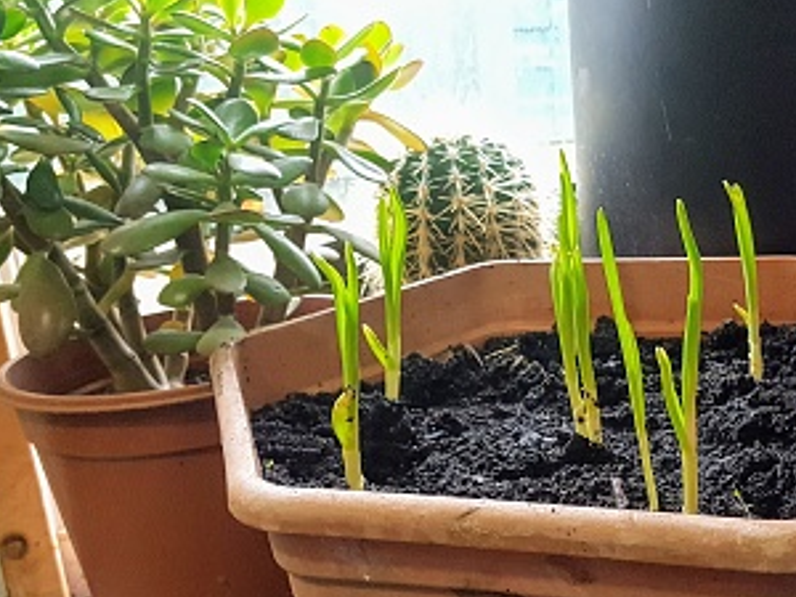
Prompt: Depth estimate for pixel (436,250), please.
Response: About 86.5 centimetres

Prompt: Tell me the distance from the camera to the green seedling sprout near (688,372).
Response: About 53.9 centimetres

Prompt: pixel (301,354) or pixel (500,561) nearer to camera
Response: Pixel (500,561)

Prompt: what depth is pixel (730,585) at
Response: About 48.2 centimetres

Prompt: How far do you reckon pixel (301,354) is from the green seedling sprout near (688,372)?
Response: About 20.4 centimetres

